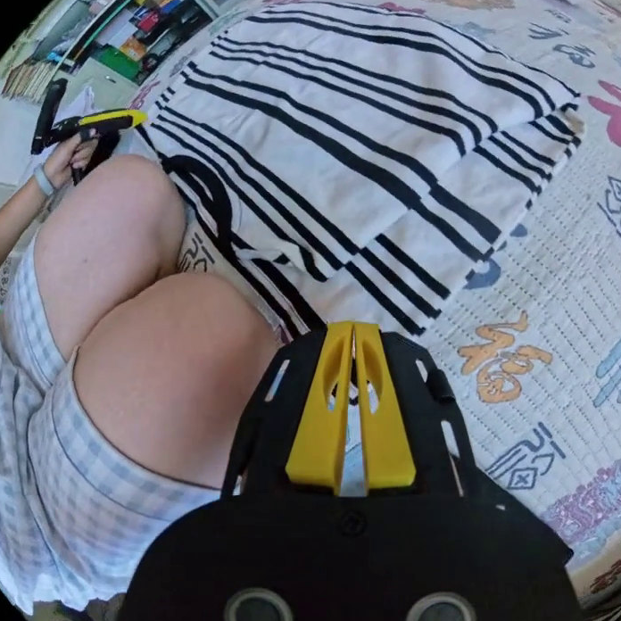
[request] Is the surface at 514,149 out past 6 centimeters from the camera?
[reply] yes
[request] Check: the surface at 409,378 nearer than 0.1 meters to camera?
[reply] yes
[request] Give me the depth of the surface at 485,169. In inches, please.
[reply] 5.6 inches from the camera.
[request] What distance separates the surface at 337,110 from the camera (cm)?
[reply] About 19.3 centimeters.
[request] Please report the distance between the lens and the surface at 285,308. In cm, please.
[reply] Roughly 21.7 centimeters.
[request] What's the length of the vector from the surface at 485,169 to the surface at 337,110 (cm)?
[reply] Approximately 14.3 centimeters.
